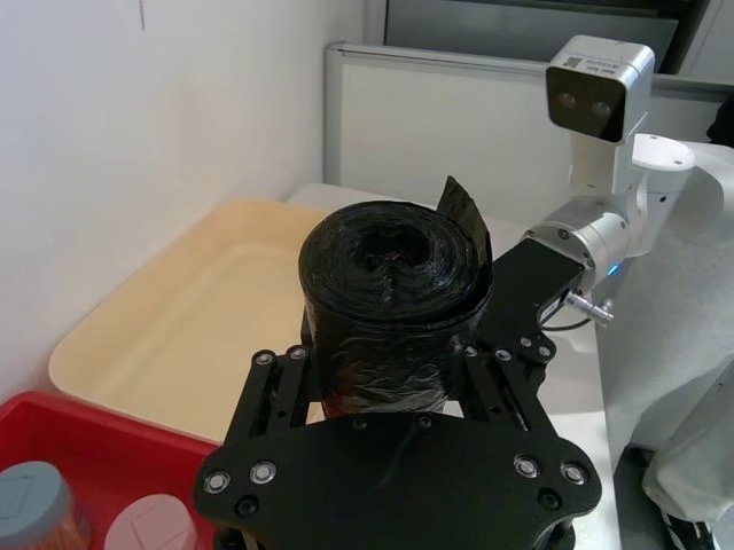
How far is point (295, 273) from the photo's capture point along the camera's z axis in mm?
662

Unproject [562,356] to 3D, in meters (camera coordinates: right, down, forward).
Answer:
(0.276, 0.114, 0.631)

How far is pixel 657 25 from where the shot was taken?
0.893 metres

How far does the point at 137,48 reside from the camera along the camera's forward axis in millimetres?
428

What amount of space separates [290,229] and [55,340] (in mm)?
334

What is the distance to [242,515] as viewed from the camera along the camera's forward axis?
9.8cm

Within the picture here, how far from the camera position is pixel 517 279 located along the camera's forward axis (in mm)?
268

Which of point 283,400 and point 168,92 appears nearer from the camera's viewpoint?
point 283,400

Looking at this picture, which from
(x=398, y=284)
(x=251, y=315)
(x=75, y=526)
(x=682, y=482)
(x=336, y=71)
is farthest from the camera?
(x=682, y=482)

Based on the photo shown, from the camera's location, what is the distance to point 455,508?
9.6 cm

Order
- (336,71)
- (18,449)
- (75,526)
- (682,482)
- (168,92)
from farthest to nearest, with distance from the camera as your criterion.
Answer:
1. (682,482)
2. (336,71)
3. (168,92)
4. (18,449)
5. (75,526)

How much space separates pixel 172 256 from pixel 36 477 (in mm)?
301

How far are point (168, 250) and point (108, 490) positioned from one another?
0.899ft

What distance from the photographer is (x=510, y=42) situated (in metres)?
0.968

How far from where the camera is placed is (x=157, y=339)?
0.527 m

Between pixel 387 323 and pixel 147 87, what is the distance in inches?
17.89

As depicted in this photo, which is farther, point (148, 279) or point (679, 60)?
point (679, 60)

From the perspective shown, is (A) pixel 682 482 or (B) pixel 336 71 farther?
(A) pixel 682 482

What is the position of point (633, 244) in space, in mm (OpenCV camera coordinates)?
(190, -22, 319)

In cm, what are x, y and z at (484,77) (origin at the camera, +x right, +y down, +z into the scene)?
(21.7, -36.4, 82.3)

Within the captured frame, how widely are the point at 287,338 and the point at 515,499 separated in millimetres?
476

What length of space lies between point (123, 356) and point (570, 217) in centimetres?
46.2

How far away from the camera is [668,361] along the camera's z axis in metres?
0.820
